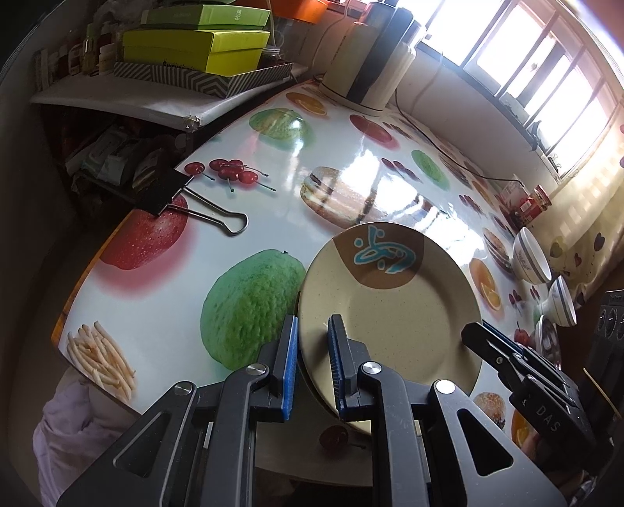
the binder clip @ x=171, y=195 to the spot at pixel x=161, y=101 dist (centimeters)	21.1
depth reading for the spot at pixel x=178, y=278 (centimeters)	13.9
the spot at pixel x=173, y=249 ↔ the kettle @ x=366, y=74 distance (centimeters)	41.4
Euclidean the top plate @ x=405, y=312–the fruit-print table @ x=273, y=176 (centimeters)	16.5
the fruit-print table @ x=273, y=176 vs the kettle @ x=366, y=74 nearer	fruit-print table
range to the top plate @ x=405, y=312 (centimeters)	15.2
the binder clip @ x=171, y=195 depth value (centimeters)	16.6
